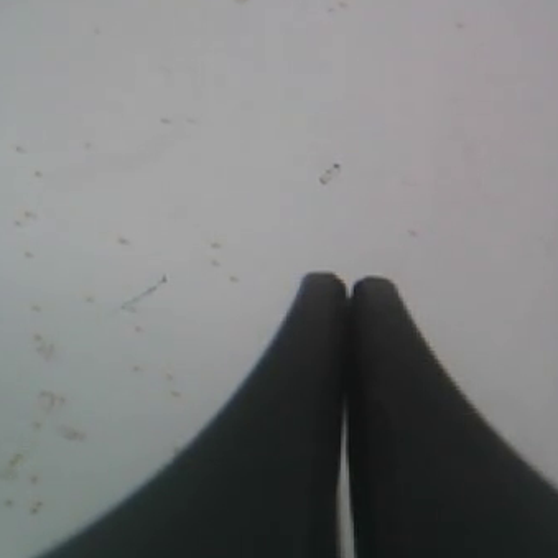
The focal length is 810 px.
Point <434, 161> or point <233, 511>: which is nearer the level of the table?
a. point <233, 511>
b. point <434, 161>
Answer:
b. point <434, 161>
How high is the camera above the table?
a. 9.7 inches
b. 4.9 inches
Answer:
a. 9.7 inches
